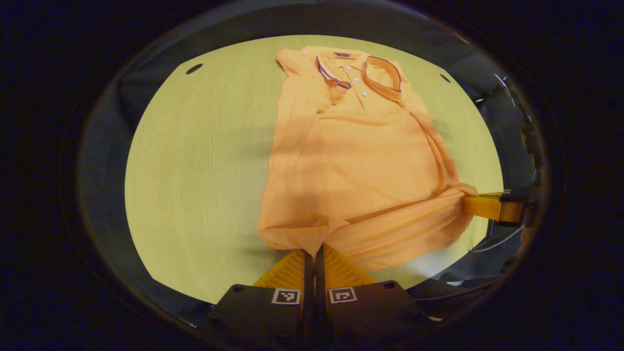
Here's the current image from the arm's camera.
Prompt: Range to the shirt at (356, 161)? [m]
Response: Approx. 0.204 meters

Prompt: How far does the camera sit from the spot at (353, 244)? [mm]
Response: Approx. 168 millimeters

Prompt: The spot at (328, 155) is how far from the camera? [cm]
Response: Approx. 20.4 centimeters

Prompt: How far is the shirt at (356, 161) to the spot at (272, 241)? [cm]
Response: Approx. 15.7 centimeters

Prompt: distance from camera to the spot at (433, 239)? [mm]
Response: Approx. 179 millimeters

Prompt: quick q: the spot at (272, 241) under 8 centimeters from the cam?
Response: No

